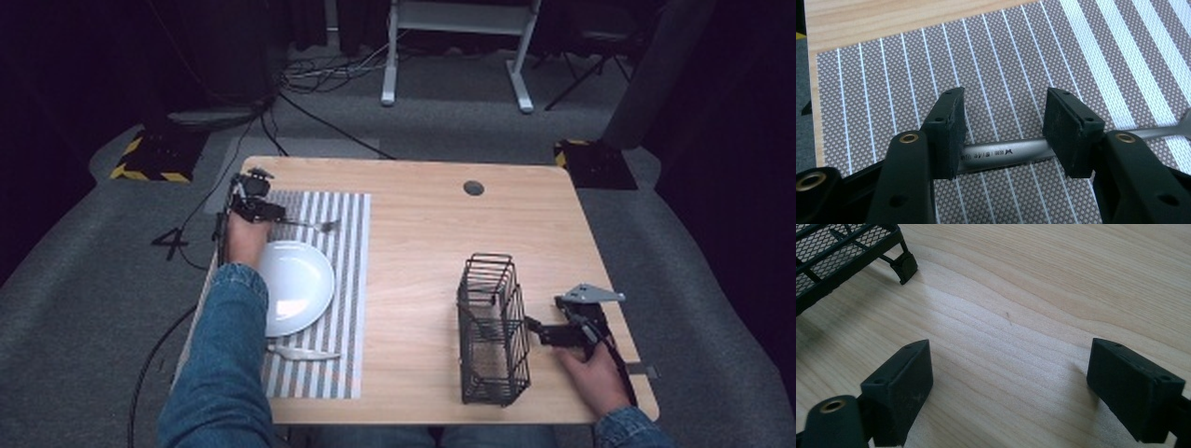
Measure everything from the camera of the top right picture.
How far does the handle located at [1006, 154] lie from the point of view of this shot?
The handle located at [1006, 154] sits about 3.9 inches away.
How much distance separates the camera from the point at [856, 100]?
4.4 inches or so.
As seen in the photo, which lies farther from the camera: the point at [850, 143] or the point at [1143, 21]?
Probably the point at [1143, 21].
The point at [1099, 107] is how far from the camera?
The camera is 4.4 inches from the point at [1099, 107].
please estimate depth for the point at [944, 45]
I'd say 4.7 inches.
Distance from the point at [1143, 21] to the handle located at [1006, 154]?
Roughly 4.7 inches.
please estimate depth for the point at [899, 24]
Close to 4.9 inches.
More than 3 inches between the camera and the point at [896, 72]? (Y/N)
Y
